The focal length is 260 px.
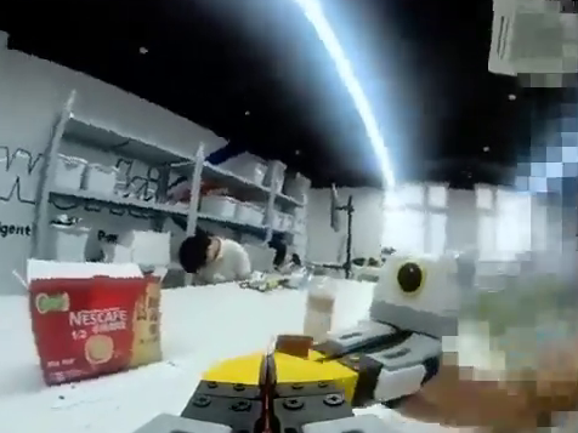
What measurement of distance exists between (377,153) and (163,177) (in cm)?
313.8

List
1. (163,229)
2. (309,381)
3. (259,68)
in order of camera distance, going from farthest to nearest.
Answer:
(163,229), (259,68), (309,381)

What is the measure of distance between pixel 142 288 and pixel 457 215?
17.187 feet

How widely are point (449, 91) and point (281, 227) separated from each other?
3.05m

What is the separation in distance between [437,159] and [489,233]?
188.0 cm

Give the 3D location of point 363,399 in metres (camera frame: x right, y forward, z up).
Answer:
(0.042, 0.107, -0.096)

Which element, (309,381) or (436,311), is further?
(436,311)

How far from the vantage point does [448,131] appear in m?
2.81

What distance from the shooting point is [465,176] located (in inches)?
159.78

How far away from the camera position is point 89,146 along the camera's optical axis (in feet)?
6.03

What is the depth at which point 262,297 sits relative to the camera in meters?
1.07

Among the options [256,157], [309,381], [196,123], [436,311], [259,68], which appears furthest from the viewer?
[256,157]

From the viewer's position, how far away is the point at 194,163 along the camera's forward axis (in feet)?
8.16

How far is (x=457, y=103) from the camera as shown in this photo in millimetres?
2188

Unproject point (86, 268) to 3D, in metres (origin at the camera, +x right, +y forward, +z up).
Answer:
(-0.337, 0.323, -0.081)

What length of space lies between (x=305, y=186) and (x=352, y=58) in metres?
3.22

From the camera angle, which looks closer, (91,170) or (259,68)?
(91,170)

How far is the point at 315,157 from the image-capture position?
4424 mm

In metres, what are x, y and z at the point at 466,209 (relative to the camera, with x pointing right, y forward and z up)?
(3.492, 4.142, 0.212)

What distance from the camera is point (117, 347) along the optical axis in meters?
0.30

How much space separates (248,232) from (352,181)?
104.14 inches

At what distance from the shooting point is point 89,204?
1.88 meters
